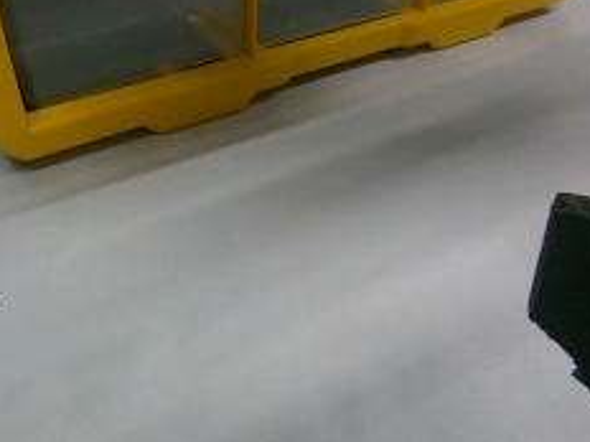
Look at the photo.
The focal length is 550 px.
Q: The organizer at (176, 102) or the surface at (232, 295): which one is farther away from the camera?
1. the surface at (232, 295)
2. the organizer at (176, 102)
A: 2
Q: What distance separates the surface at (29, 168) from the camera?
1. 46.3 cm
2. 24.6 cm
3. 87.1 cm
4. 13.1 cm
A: 2
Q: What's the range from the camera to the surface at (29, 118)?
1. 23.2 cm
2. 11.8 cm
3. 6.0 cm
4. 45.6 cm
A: 1
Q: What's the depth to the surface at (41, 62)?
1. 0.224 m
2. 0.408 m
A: 1
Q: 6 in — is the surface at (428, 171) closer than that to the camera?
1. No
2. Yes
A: 1
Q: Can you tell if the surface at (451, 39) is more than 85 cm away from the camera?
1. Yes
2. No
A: 2
